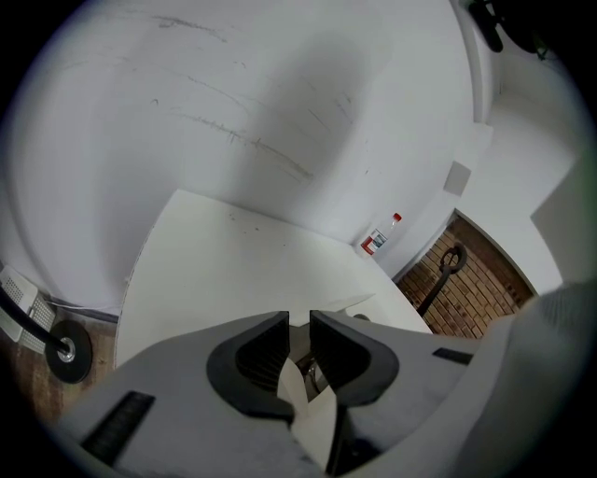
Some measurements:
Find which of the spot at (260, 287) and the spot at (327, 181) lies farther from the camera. spot at (327, 181)
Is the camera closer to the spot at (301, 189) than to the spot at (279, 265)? no
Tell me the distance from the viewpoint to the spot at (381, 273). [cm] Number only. 57.9
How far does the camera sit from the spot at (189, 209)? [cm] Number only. 20.7
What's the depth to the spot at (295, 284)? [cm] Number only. 22.8
